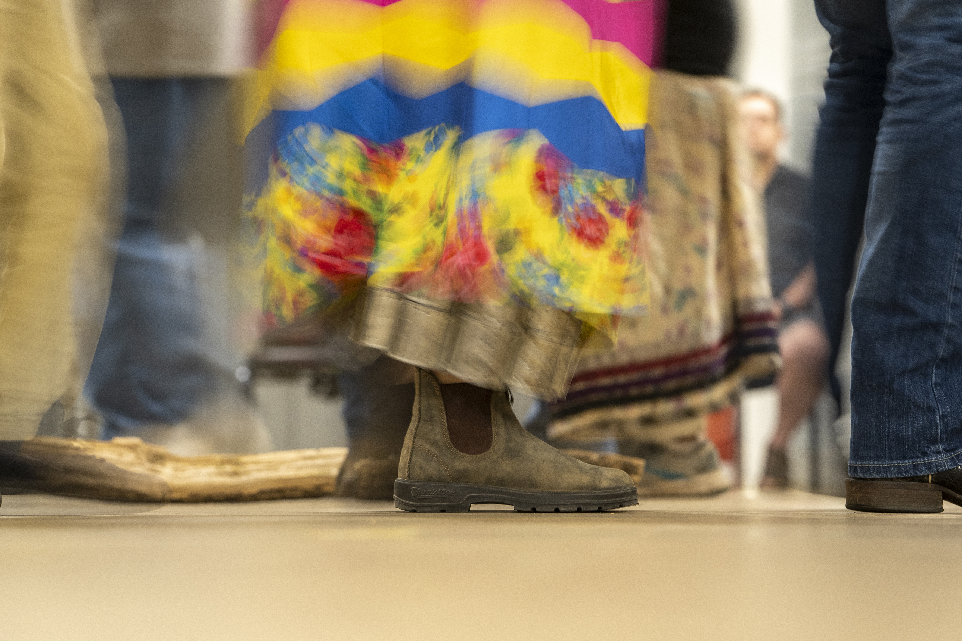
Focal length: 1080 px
1. depth from camera for the dark shoe at (496, 467)
Answer in m.
It's 1.20 m away.
2. Which sits further from the lens, the second blurred boot at (374, 428) or the blue jeans at (151, 272)?
the blue jeans
3. What's the camera depth reading for the wooden log at (214, 468)? Answer in m.
Somewhere near 1.55 m.
4. depth of the point at (779, 125) relative to the point at (465, 431), how much more
Answer in m.
Estimated 1.17 m.
5. What's the camera's distance to the point at (630, 36)? Answer in m.
About 1.22 m.
6. Depth estimate for the point at (805, 113), please. Answer in m.
Close to 2.39 m.
